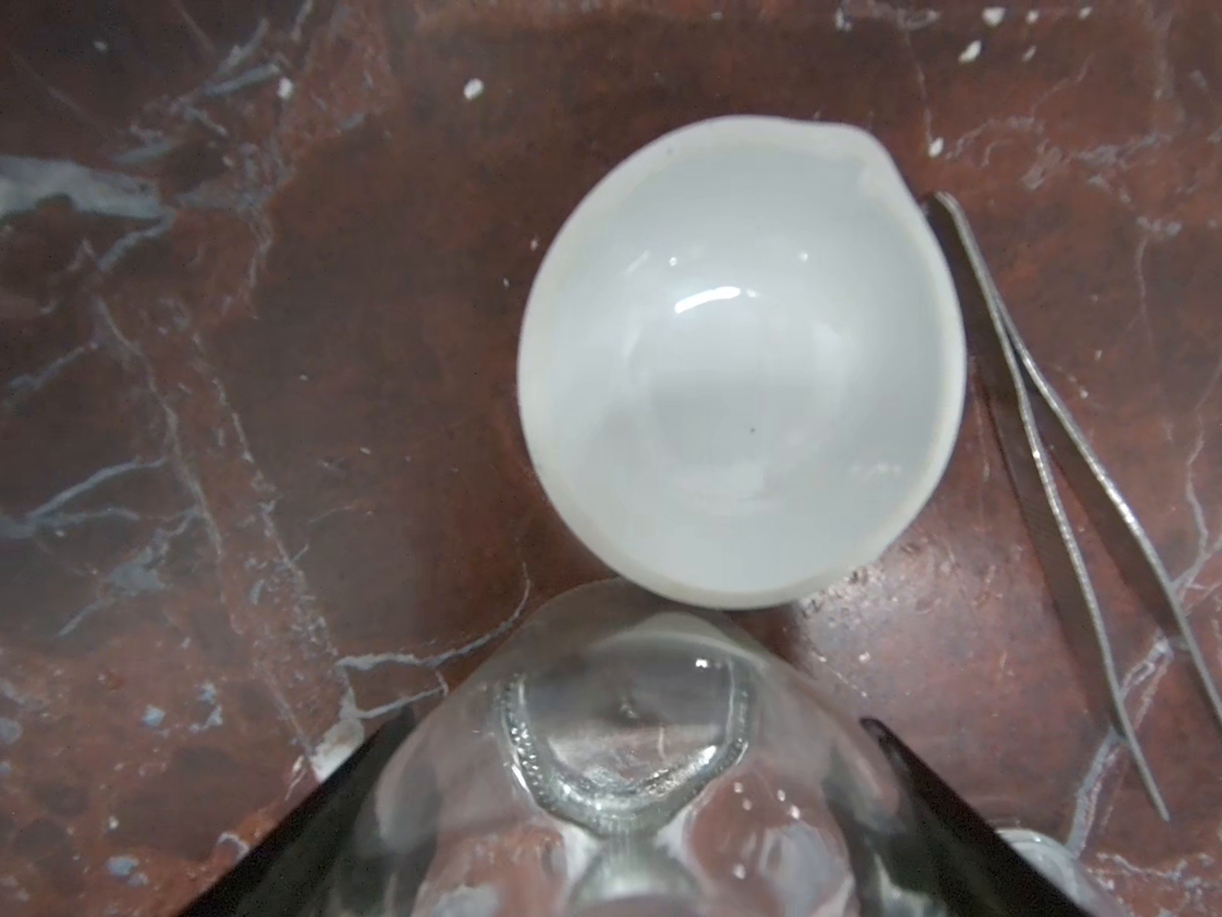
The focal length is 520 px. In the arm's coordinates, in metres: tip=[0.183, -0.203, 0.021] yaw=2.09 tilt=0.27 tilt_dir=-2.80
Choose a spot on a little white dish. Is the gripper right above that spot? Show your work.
Little white dish: at (742, 354)
Going straight down, the gripper lands at: (621, 693)
Error right in the image ≈ 0.018 m
Error up in the image ≈ 0.067 m
Image right, in the arm's axes = (cos(yaw), sin(yaw)) = (cos(2.09), sin(2.09)) = (-0.496, 0.868)
Image up, in the arm's axes = (-sin(yaw), cos(yaw)) = (-0.868, -0.496)
Move = error right × image right + error up × image up = 0.018 × (-0.496, 0.868) + 0.067 × (-0.868, -0.496) = (-0.067, -0.018) m
New position = tip + move = (0.183, -0.203) + (-0.067, -0.018) = (0.116, -0.221) m
Length of the move = √((-0.067)² + (-0.018)²) = 0.069 m
Lined up (within 0.02 m)? 0.069 ≥ 0.02, so no
